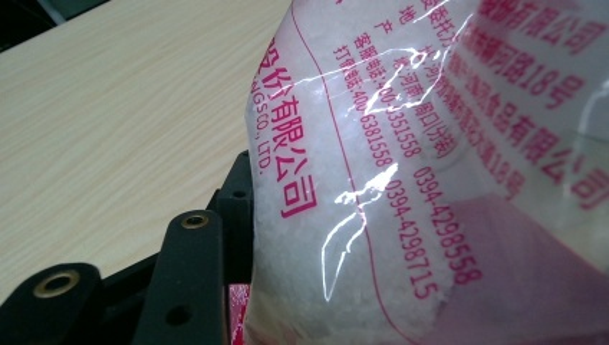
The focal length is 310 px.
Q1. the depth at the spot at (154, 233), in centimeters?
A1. 18.1 cm.

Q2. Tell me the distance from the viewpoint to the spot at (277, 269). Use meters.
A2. I'd estimate 0.070 m.

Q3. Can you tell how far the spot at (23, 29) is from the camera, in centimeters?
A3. 127.5 cm or so.

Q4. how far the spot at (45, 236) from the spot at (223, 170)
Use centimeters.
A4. My estimate is 11.6 cm.

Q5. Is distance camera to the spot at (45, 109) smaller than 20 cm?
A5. No

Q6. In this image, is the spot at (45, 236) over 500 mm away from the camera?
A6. No

